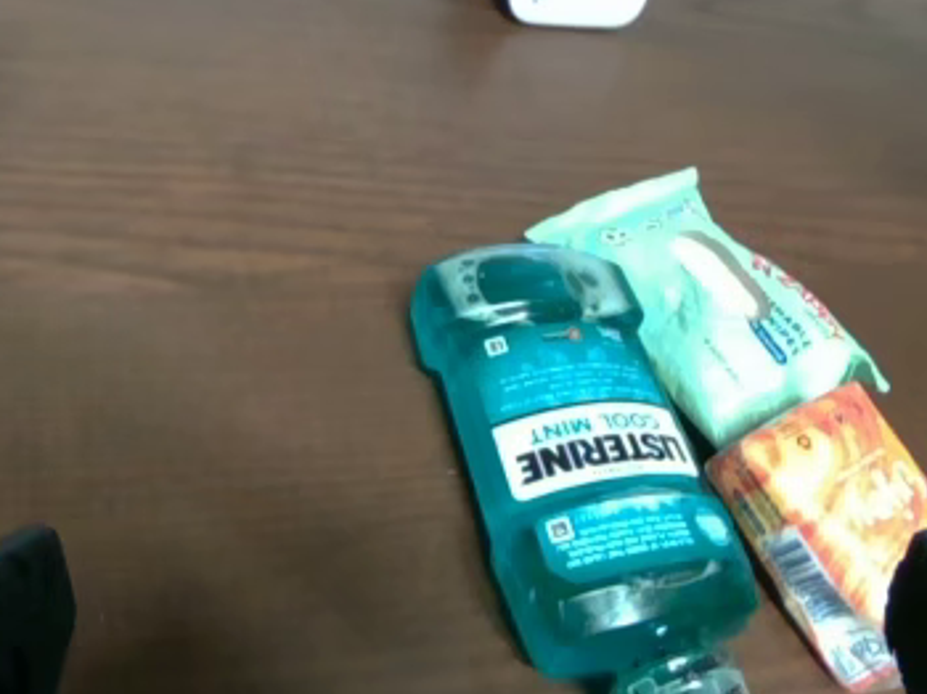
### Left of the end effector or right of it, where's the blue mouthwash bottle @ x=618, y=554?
Looks like right.

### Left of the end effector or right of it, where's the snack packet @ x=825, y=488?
Looks like right.

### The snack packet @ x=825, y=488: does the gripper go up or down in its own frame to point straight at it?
It's down.

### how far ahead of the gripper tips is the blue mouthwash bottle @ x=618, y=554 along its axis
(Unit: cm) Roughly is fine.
9 centimetres or so.

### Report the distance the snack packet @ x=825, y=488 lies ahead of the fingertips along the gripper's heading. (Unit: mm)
118 millimetres more.

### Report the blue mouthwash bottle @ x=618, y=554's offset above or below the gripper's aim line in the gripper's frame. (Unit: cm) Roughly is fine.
It's 8 centimetres down.

